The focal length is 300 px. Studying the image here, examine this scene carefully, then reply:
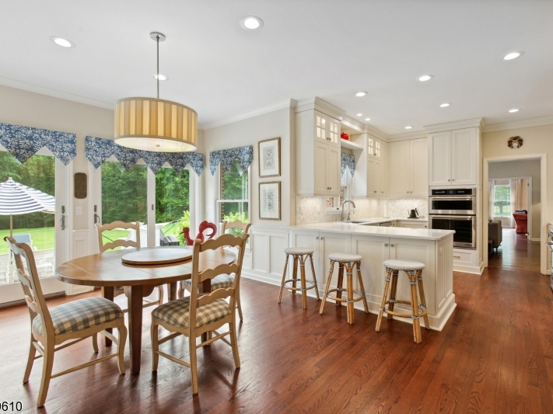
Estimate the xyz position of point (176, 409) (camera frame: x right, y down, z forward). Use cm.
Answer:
(-59, 120, 179)

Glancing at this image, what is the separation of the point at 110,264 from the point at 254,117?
317cm

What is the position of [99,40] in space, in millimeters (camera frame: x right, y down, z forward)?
(-1541, -1455, 2633)

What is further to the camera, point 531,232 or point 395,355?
point 531,232

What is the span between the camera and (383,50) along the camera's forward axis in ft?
9.21

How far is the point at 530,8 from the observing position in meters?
2.18

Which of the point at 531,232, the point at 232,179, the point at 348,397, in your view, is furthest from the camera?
the point at 531,232

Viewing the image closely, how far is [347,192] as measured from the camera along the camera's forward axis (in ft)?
19.7

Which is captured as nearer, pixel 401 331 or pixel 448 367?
pixel 448 367

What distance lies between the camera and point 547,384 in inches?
79.0

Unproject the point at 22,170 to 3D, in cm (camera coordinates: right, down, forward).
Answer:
(-309, -44, 369)

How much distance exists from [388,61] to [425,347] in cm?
271

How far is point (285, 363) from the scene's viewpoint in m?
2.28

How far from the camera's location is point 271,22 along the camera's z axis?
2382mm

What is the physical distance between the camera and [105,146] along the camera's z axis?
14.0 feet

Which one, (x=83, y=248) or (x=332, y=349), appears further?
(x=83, y=248)

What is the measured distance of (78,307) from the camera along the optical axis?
205 cm

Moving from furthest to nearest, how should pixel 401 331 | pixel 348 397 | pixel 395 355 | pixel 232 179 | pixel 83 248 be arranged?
pixel 232 179, pixel 83 248, pixel 401 331, pixel 395 355, pixel 348 397

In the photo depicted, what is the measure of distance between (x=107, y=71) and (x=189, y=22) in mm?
1431

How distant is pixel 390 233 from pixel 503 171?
9.35 metres

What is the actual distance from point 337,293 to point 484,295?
206cm

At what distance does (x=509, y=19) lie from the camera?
231 centimetres

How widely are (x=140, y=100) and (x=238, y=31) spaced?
1.01 metres
